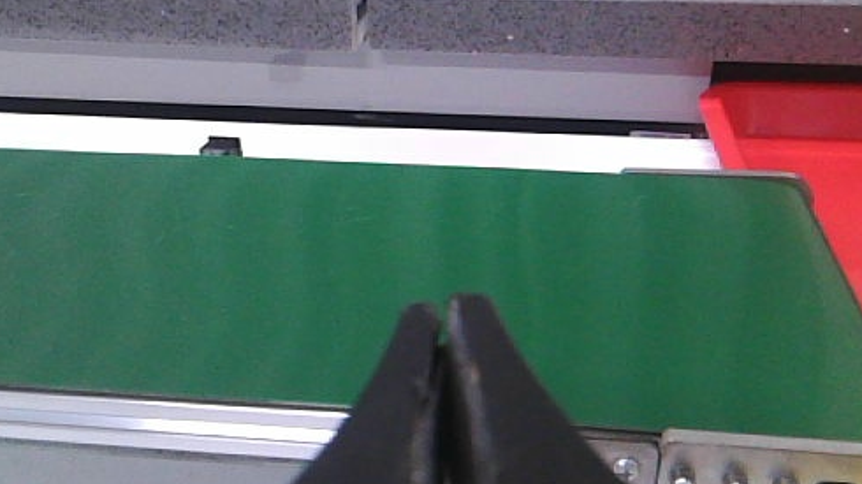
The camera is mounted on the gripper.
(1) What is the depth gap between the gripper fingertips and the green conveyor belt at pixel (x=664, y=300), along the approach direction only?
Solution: ~0.16 m
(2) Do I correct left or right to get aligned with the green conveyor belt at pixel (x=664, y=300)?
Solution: Right
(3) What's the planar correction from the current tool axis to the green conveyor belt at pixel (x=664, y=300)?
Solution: Right: 0.07 m, then down: 0.09 m
